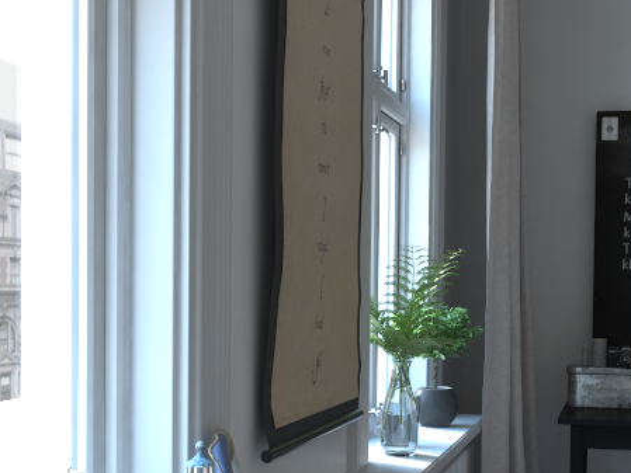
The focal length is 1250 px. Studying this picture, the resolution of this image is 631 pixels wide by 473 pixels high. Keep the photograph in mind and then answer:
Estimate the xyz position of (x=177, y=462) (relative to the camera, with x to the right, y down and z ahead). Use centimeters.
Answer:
(-21, 34, 189)

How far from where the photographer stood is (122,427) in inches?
73.5

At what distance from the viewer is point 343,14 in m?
2.78

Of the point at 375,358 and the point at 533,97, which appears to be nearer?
the point at 375,358

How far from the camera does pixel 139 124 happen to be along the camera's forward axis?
1905mm

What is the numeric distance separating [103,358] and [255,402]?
1.54ft

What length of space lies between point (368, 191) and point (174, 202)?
132 cm

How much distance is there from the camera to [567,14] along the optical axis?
16.5ft

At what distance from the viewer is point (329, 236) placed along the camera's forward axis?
2658 millimetres

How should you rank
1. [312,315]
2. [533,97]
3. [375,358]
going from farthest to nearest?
[533,97]
[375,358]
[312,315]

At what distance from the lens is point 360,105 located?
9.72 feet

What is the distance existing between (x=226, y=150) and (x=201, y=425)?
0.45 metres

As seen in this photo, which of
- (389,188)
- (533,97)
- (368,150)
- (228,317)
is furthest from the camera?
(533,97)

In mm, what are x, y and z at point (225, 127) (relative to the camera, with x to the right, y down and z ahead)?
(-143, -175, 2041)

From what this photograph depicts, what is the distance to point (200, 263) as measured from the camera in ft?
6.30

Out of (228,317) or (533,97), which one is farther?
(533,97)

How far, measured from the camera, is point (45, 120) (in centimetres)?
175

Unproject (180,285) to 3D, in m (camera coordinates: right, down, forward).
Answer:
(-0.20, 0.08, 1.89)

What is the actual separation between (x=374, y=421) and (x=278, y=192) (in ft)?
5.18

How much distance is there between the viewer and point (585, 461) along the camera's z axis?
186 inches

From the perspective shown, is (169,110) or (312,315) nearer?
(169,110)

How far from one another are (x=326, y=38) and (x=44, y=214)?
103 cm

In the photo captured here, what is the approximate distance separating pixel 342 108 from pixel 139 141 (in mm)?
938
